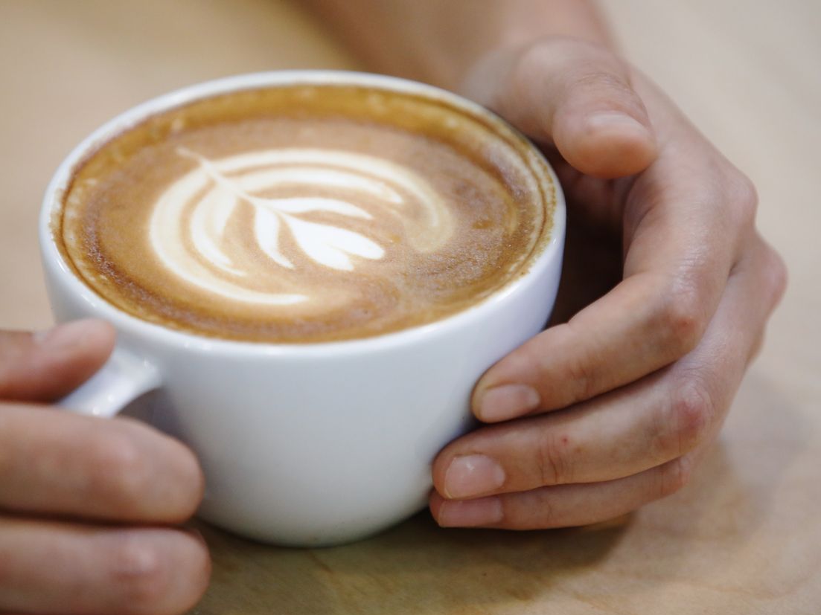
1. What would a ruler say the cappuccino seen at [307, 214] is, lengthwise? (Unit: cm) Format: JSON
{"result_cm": 10.4}
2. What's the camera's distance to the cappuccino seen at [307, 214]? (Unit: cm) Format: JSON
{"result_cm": 28.7}
